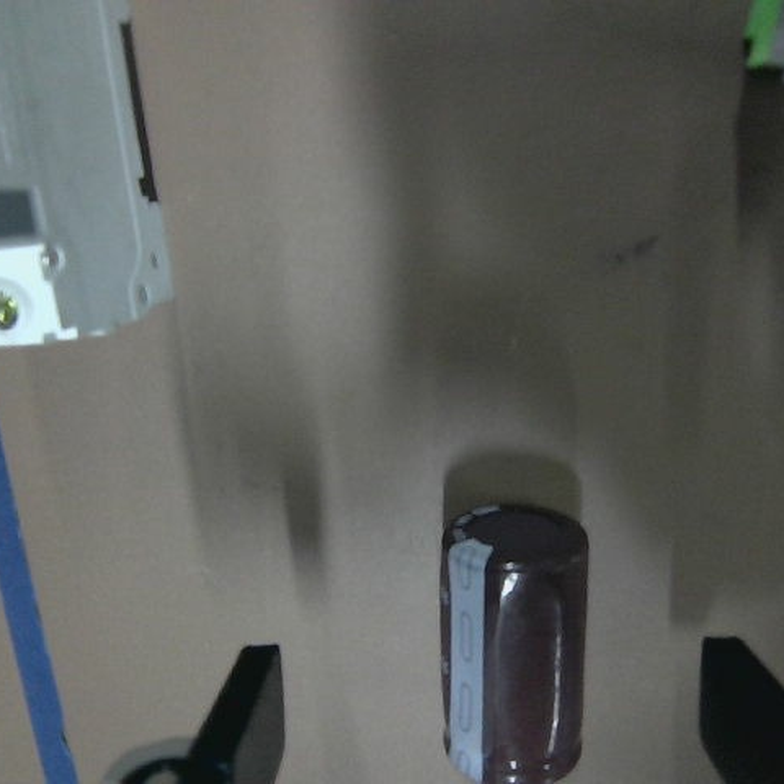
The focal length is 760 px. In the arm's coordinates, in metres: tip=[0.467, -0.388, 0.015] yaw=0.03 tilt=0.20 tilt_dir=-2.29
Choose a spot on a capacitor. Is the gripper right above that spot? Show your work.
Capacitor: pixel (515, 562)
Where the gripper would land: (486, 665)
Gap right in the image ≈ 0.006 m
Gap up in the image ≈ 0.028 m
Image right, in the arm's axes = (cos(yaw), sin(yaw)) = (cos(0.03), sin(0.03)) = (1.000, 0.030)
Image up, in the arm's axes = (-sin(yaw), cos(yaw)) = (-0.030, 1.000)
Move = gap right * image right + gap up * image up = 0.006 * (1.000, 0.030) + 0.028 * (-0.030, 1.000) = (0.005, 0.028) m
Target = tip + move = (0.467, -0.388) + (0.005, 0.028) = (0.472, -0.360) m
Distance to move = sqrt(0.005^2 + 0.028^2) = 0.028 m
Lined up (within 0.02 m)? 0.028 >= 0.02, so no
